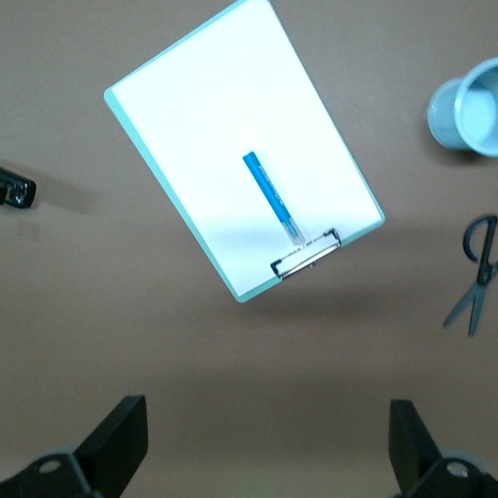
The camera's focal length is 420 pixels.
(1) How far forward must the end effector still travel before its fingertips come level with the blue marker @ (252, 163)?
A. 19.0 cm B. 35.3 cm
Solution: B
(2) How far would the fingers have to move in a straight line to touch the clipboard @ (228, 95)?
A. 42.0 cm B. 85.7 cm
Solution: A
(3) I need to line up with the blue marker. How far sideways?
A. 4.2 cm left B. 4.2 cm right
Solution: A
(4) How much up or down, in gripper terms, separates the jaws' aim from the blue marker?
A. 13.5 cm up B. 13.5 cm down
Solution: A
